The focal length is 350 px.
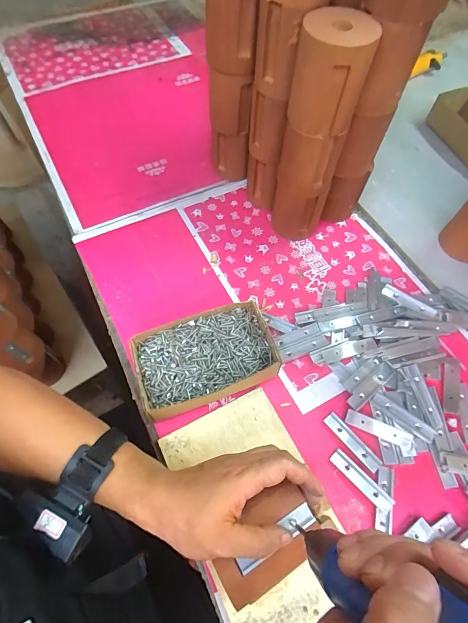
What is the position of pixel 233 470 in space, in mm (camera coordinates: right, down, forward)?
(-1, 145, 323)

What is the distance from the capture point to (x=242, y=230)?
592mm

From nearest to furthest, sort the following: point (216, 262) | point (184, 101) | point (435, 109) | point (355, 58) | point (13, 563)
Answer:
point (13, 563), point (355, 58), point (216, 262), point (435, 109), point (184, 101)

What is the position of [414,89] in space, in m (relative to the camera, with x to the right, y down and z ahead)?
(0.397, -0.486, 0.750)

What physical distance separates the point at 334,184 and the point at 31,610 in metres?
0.59

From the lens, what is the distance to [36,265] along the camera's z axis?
847mm

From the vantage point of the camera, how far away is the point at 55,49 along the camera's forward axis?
79.0cm

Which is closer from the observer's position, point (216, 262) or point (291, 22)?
point (291, 22)

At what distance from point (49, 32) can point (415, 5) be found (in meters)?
0.91

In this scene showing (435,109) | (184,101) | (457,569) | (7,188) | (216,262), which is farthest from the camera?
(7,188)

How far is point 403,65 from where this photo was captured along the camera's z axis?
15.03 inches

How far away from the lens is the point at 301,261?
0.57m

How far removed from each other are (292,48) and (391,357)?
0.40 meters

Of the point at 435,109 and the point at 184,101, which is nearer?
the point at 435,109

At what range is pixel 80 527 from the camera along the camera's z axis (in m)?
0.31

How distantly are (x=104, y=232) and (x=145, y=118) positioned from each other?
312 millimetres

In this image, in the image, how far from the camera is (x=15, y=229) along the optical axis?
90.0 centimetres

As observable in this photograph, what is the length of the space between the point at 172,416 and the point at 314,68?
42.9cm

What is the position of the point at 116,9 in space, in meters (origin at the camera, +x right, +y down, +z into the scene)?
(-0.307, -0.791, 0.888)

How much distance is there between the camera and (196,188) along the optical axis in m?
0.63

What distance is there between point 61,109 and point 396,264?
729 mm

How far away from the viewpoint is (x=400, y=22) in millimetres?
346

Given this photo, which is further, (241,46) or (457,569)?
(241,46)
